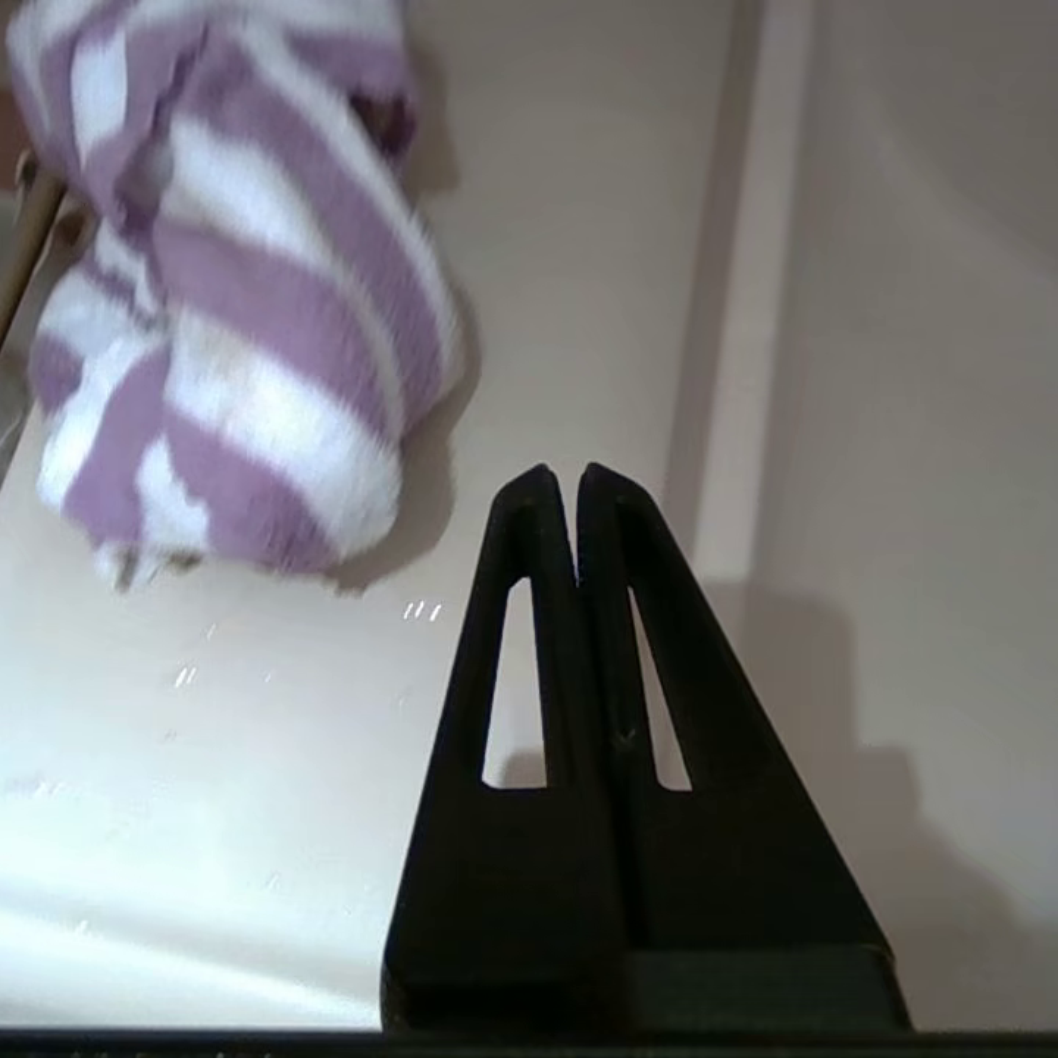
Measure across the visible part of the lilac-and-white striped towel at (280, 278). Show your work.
Real span ≈ 12.1 cm
Edges: (54, 293), (439, 268)
Span in the image = √((439 − 54)² + (293 − 268)²) = 386 px
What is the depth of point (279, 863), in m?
0.269
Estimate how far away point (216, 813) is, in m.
0.274
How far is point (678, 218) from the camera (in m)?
0.348
